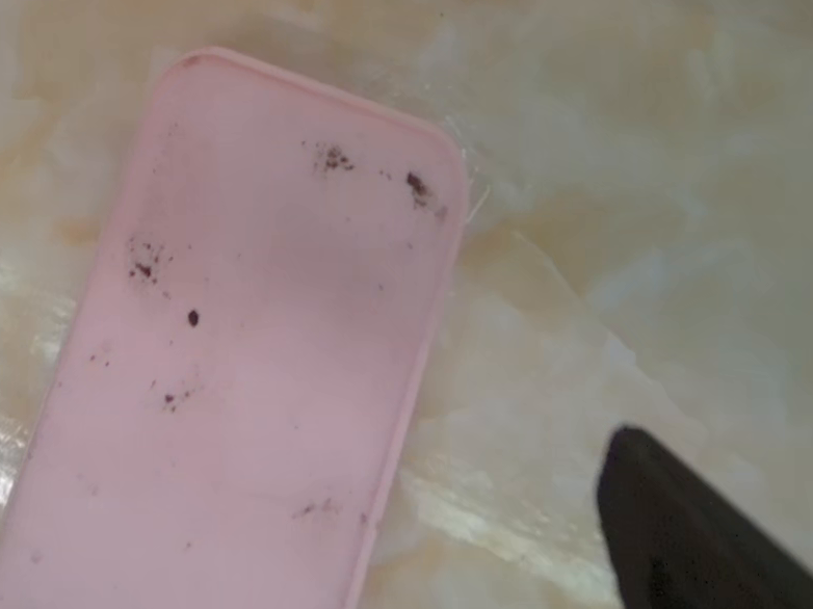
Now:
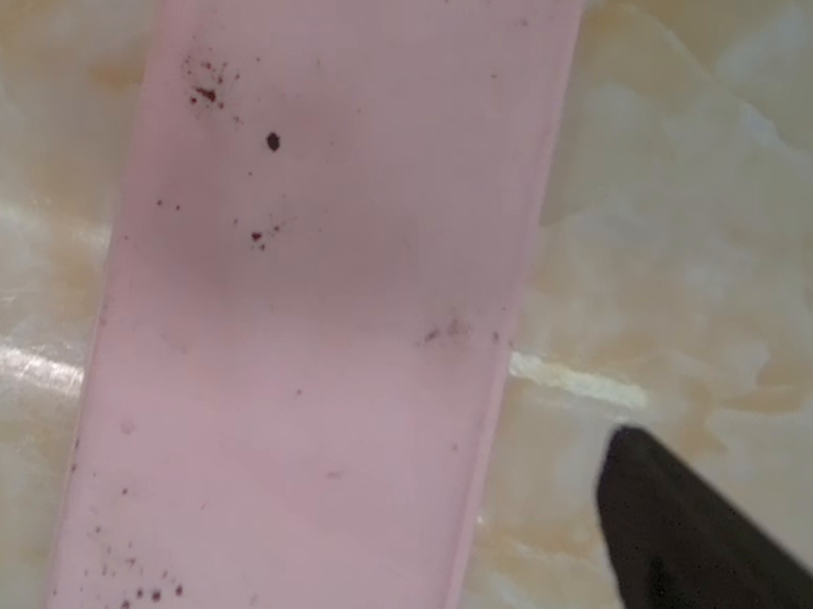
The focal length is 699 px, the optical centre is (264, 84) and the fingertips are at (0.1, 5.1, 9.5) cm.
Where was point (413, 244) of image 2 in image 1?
[298, 425]
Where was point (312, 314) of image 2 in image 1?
[207, 476]
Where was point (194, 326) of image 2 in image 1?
[107, 472]
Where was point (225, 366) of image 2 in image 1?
[128, 512]
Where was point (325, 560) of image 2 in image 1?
out of view
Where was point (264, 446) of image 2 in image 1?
[152, 592]
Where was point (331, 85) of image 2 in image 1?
[246, 276]
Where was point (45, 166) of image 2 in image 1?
[4, 304]
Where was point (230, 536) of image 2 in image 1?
out of view
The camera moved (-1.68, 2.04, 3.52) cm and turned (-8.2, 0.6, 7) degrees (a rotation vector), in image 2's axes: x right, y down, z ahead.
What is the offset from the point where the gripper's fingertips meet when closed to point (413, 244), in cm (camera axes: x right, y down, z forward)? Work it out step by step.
Same point in image 1: (298, 425)
Lens distortion: small
Corrected for the turn = (298, 425) rotated by (8.2, -0.6, -7) degrees = (322, 303)
Disparity in x = 322 - 413 = -91 px
Pixels from centre = 322 - 264 = 58 px
Depth = (focal length × move right - pixels from centre × move ahead) / disparity = (699 × (-1.68) - 58 × 3.52) / (-91) = (-1174.32 - 204.16) / (-91) = -1378.48 / (-91) = 15.1 cm
Right of the camera ≈ 3.2 cm
Down from the camera ≈ 3.2 cm
From the fingertips = (right, down, depth) - fingertips = (3.2, 3.2, 15.1) - (0.1, 5.1, 9.5) = (3.1, -1.9, 5.6) cm
Is that point where the fingertips would close? no
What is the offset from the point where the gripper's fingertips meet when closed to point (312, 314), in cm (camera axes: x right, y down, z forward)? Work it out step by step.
Same point in image 1: (207, 476)
Lens distortion: small
Corrected for the turn = (207, 476) rotated by (8.2, -0.6, -7) degrees = (243, 358)
Disparity in x = 243 - 312 = -69 px
Pixels from centre = 243 - 264 = -21 px
Depth = (focal length × move right - pixels from centre × move ahead) / disparity = (699 × (-1.68) - (-21) × 3.52) / (-69) = (-1174.32 - (-73.92)) / (-69) = -1100.4 / (-69) = 15.9 cm
Right of the camera ≈ 1.1 cm
Down from the camera ≈ 4.9 cm
From the fingertips = (right, down, depth) - fingertips = (1.1, 4.9, 15.9) - (0.1, 5.1, 9.5) = (1.0, -0.2, 6.4) cm
Is that point where the fingertips would close? no
